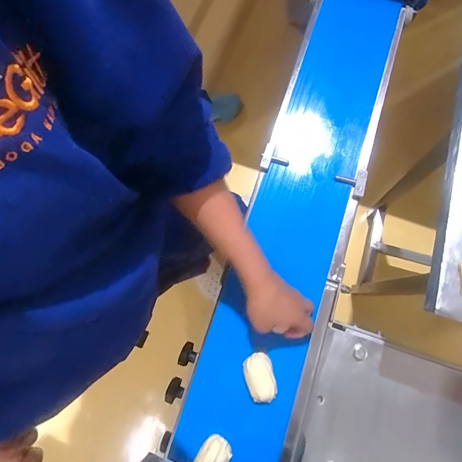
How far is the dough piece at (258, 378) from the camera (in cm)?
50.3
